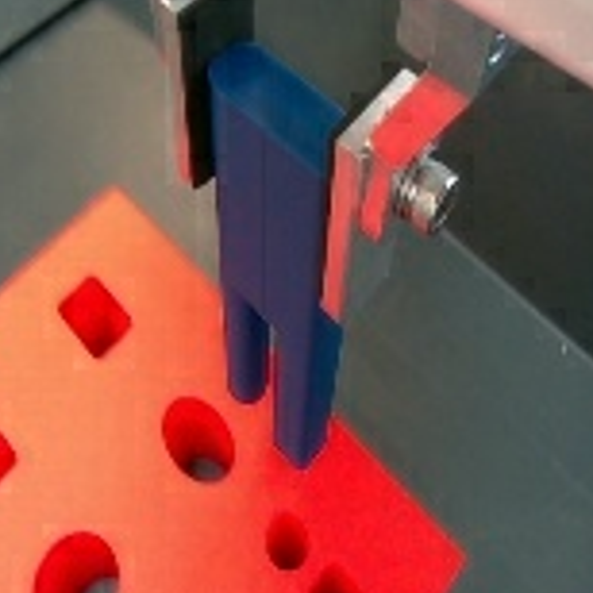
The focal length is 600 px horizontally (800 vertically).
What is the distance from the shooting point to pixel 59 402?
0.894 feet

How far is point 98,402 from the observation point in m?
0.273

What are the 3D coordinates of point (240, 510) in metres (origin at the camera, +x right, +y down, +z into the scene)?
(-0.024, 0.069, 0.253)

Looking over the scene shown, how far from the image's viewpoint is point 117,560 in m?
0.241

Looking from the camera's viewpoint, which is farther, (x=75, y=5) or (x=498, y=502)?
(x=75, y=5)

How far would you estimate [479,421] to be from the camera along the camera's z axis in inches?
13.06

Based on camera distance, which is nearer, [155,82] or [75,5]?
[155,82]

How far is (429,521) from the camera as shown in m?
0.254

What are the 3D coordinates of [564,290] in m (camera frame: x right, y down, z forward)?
(0.148, -0.002, 0.345)

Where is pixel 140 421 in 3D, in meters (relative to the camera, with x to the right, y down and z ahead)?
(-0.072, 0.043, 0.269)

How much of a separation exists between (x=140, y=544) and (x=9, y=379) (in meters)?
0.093

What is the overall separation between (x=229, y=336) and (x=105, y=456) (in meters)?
0.106

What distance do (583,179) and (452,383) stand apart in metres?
0.102

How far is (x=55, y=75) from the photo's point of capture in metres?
0.448

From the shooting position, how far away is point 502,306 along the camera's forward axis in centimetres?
36.5

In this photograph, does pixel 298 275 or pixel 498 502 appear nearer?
pixel 298 275

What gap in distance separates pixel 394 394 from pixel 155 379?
5.28 inches

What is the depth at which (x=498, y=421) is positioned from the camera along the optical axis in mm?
332

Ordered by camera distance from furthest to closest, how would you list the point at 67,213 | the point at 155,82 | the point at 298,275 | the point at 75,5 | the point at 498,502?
the point at 75,5 → the point at 155,82 → the point at 67,213 → the point at 498,502 → the point at 298,275

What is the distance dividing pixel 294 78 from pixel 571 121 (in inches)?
8.38

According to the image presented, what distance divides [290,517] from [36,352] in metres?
0.138

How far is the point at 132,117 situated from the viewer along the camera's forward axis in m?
0.428

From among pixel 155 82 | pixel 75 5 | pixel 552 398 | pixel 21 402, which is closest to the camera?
pixel 21 402
